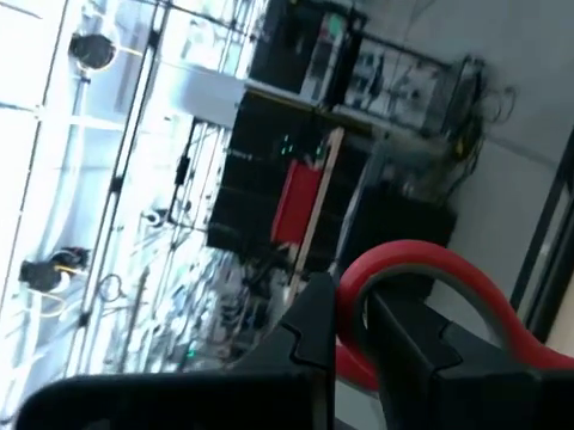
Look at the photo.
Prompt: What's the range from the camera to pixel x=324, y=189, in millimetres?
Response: 2641

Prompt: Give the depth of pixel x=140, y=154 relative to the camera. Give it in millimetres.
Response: 3394

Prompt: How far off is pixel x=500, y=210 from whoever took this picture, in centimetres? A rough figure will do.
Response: 187

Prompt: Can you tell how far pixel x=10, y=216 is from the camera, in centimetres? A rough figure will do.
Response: 307

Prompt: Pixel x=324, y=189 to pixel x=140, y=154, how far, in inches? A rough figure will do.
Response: 68

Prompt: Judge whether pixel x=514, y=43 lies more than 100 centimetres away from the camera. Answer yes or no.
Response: Yes.

